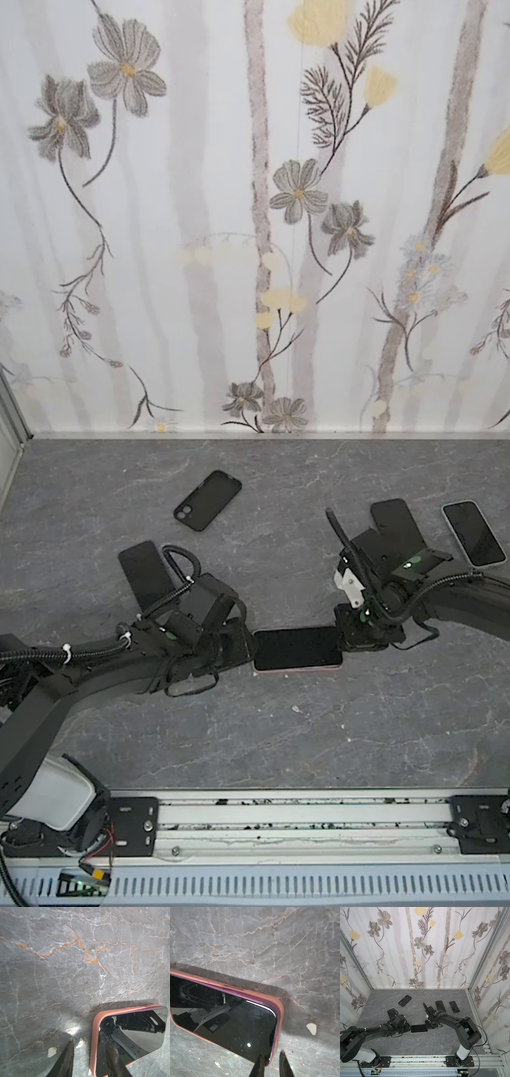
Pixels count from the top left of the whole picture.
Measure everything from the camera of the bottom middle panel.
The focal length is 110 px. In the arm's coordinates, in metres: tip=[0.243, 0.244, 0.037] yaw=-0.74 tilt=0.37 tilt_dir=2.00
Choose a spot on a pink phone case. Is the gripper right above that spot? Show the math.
Pink phone case: at (279, 1013)
Where the gripper would land: (275, 1046)
Error right in the image ≈ 0.003 m
Error up in the image ≈ 0.035 m
Image right, in the arm's axes = (cos(yaw), sin(yaw)) = (cos(-0.74), sin(-0.74)) = (0.738, -0.674)
Image up, in the arm's axes = (-sin(yaw), cos(yaw)) = (0.674, 0.738)
Move = error right × image right + error up × image up = 0.003 × (0.738, -0.674) + 0.035 × (0.674, 0.738) = (0.026, 0.024) m
Goal = tip + move = (0.243, 0.244) + (0.026, 0.024) = (0.269, 0.268) m
Length of the move = √(0.026² + 0.024²) = 0.035 m
Lined up (within 0.02 m)? 0.035 ≥ 0.02, so no
